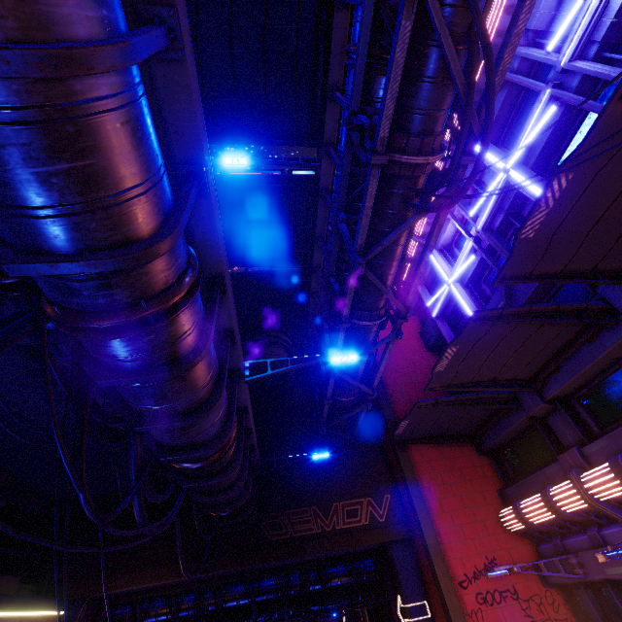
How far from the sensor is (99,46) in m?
2.07

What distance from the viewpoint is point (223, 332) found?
6648 mm

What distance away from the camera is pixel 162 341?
4.23 m

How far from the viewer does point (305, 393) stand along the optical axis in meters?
19.0

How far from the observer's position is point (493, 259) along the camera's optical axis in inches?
500

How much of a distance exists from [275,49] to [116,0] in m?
7.88

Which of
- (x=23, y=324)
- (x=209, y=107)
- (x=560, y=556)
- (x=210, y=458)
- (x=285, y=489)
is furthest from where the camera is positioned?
(x=285, y=489)

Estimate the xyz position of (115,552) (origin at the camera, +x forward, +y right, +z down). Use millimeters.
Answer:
(12852, -8092, 9980)

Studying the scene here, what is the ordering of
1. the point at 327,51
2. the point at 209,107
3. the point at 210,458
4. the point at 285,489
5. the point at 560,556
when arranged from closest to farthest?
the point at 210,458
the point at 327,51
the point at 209,107
the point at 560,556
the point at 285,489

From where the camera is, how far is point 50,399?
3.72m

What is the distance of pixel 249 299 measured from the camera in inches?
605

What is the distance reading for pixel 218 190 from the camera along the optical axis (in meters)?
11.2

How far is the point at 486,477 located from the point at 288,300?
12198mm

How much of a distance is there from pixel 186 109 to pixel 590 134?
619cm

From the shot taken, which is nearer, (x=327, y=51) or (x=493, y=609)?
(x=327, y=51)

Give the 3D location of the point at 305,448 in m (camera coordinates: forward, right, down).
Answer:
(16.47, -0.28, 7.28)

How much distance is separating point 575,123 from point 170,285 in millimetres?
13089

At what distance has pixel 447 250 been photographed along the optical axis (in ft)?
55.6

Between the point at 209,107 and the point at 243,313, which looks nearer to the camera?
the point at 209,107

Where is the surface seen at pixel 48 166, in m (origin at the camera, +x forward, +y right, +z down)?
(2.43, -2.06, -1.13)

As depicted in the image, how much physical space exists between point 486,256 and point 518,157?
3.66 m

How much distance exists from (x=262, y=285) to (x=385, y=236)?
817cm

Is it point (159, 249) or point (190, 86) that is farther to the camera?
point (190, 86)
